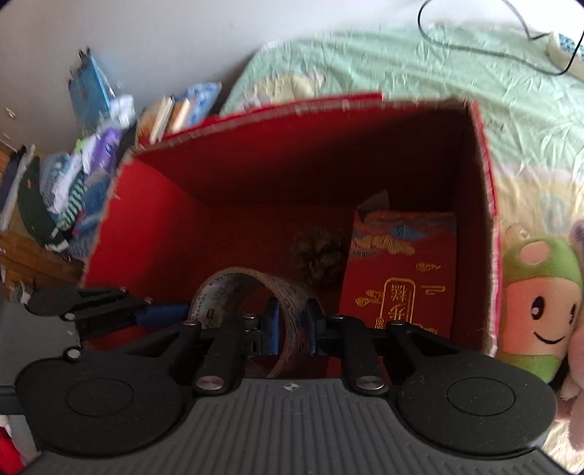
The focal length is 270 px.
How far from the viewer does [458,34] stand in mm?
283

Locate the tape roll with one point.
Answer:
(256, 292)

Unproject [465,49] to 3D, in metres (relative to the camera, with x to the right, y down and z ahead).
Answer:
(0.257, -0.278, 0.269)

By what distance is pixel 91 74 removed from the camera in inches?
19.54

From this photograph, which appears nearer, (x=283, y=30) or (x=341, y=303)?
(x=341, y=303)

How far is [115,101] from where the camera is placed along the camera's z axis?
57.3 cm

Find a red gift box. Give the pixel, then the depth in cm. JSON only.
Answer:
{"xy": [402, 278], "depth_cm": 17.6}

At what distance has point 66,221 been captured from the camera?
55.2 centimetres

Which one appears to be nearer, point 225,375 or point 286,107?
point 225,375

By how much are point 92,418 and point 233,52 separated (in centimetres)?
65.0

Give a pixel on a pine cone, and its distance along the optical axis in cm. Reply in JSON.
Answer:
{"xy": [318, 252], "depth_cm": 21.1}

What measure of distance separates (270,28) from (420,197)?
1.517ft

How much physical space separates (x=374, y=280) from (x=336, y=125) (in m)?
0.106

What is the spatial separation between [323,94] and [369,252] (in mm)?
254

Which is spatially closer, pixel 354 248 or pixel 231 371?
pixel 231 371

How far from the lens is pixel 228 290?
170 mm

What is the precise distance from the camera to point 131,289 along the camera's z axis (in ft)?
0.808

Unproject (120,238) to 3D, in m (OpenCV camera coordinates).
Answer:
(-0.171, 0.002, 0.233)

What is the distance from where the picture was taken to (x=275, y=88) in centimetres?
38.5

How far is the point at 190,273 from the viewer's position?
317 mm
